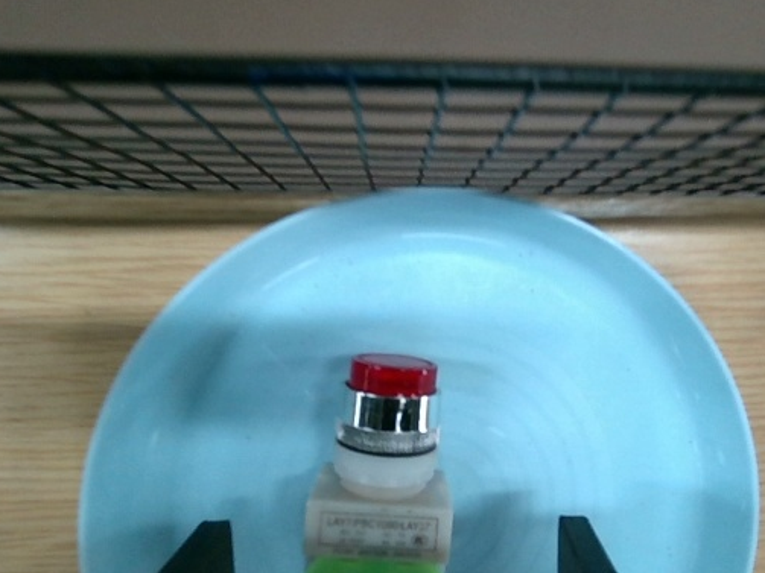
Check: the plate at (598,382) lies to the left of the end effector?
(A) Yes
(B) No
(B) No
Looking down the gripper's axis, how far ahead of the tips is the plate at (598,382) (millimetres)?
20 mm
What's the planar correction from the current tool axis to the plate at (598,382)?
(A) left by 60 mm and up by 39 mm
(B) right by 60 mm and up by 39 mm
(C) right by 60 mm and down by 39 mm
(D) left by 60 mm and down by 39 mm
(B) right by 60 mm and up by 39 mm
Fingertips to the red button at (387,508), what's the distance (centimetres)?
1.8 cm
